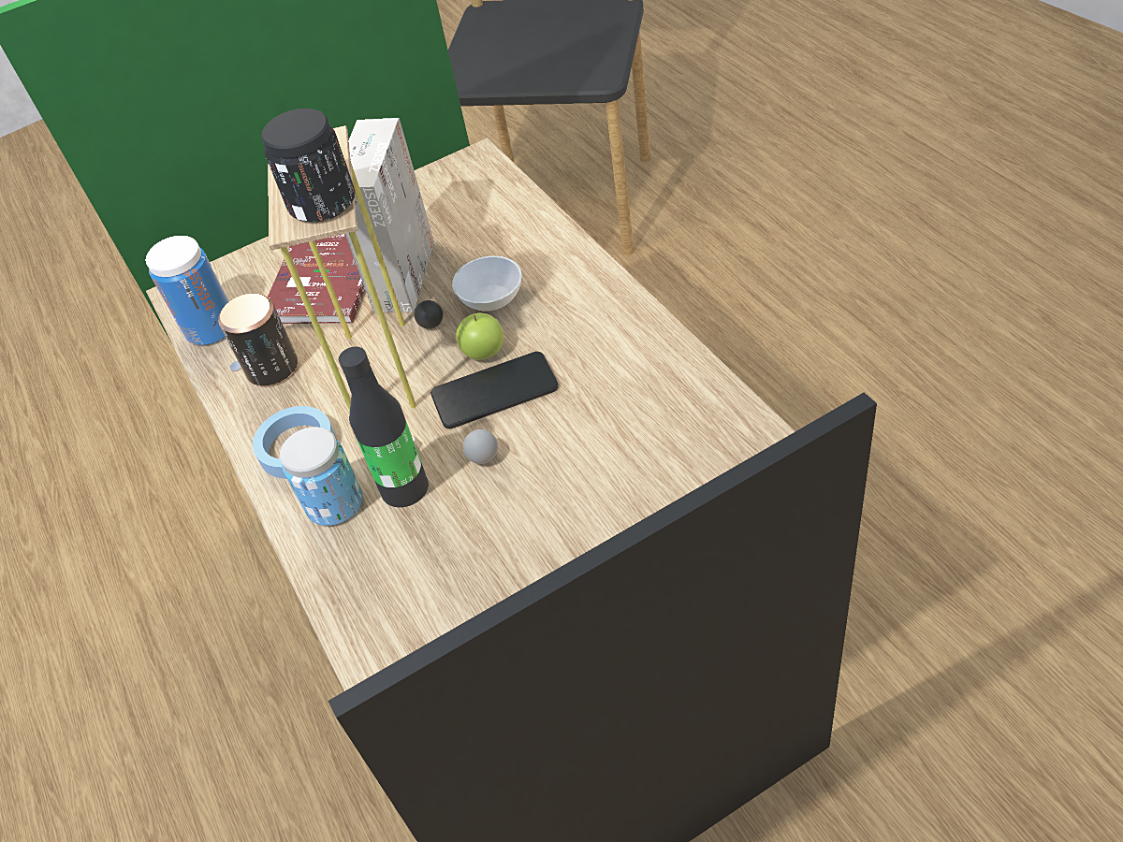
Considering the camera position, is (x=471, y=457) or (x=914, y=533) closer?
(x=471, y=457)

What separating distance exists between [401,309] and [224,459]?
3.311 ft

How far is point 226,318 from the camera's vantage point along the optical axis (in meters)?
1.385

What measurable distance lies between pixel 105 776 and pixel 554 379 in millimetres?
1164

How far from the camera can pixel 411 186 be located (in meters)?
1.499

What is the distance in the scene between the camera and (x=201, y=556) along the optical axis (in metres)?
2.172

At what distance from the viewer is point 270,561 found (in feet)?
7.020

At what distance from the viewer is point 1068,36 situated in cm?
298.0

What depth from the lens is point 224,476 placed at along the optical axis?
230.8 centimetres

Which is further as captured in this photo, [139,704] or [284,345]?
[139,704]

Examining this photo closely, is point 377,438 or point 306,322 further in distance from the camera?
point 306,322

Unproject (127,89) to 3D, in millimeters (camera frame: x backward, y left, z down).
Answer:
(-1548, 633, -484)

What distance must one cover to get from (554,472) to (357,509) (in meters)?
0.242

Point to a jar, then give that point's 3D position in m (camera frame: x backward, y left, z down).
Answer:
(308, 165), at (-1.097, 0.262, -0.265)

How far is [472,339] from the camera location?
4.553 ft

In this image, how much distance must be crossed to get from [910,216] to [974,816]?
1.460 meters

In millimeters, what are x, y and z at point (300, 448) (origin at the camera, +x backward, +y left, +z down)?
(-1218, 299, 32)

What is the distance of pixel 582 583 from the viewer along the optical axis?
102.6cm
